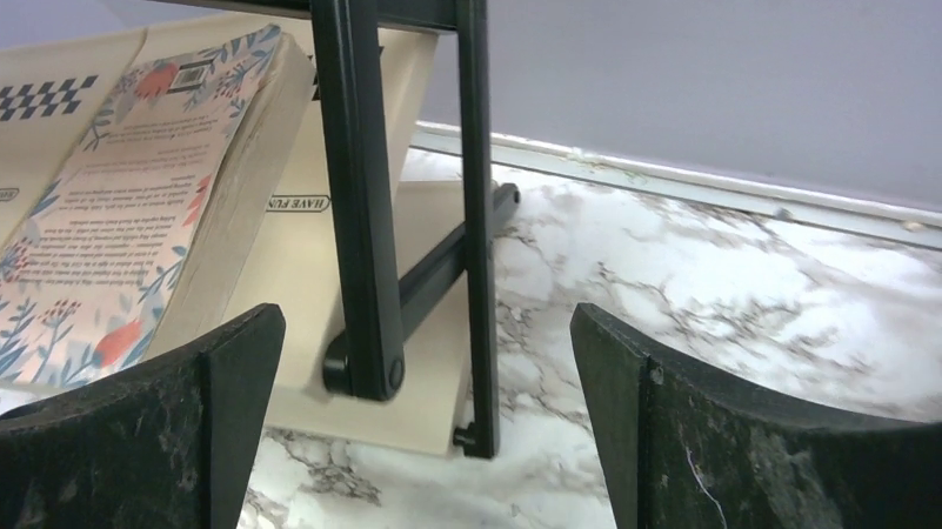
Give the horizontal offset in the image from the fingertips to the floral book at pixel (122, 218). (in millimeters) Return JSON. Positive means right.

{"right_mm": -144}

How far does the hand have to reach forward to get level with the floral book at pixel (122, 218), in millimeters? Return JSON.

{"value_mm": 84}

